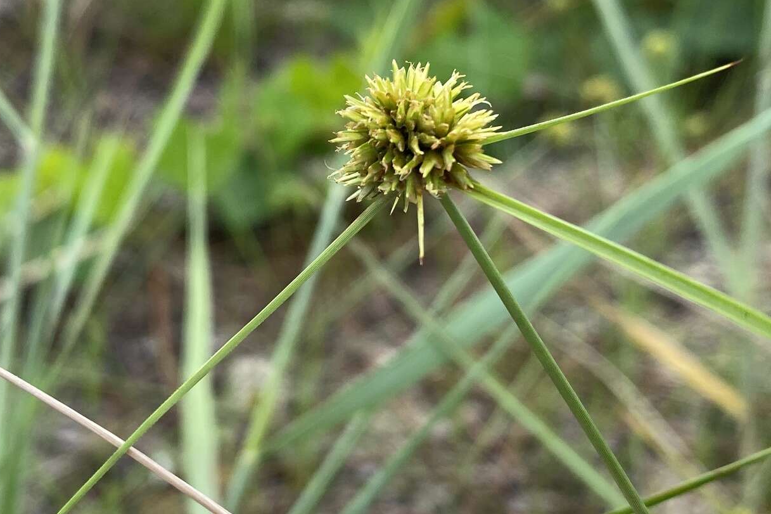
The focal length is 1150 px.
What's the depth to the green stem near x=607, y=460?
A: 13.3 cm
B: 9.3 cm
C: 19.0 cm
B
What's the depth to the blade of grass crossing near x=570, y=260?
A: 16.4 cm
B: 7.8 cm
A
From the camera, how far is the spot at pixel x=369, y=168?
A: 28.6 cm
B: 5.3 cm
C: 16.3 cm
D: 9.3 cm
D
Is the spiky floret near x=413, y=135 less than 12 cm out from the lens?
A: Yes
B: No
A
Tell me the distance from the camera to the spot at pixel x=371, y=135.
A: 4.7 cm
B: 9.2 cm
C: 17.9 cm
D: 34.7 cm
B
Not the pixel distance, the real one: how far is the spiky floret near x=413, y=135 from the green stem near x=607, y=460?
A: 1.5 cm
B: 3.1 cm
B
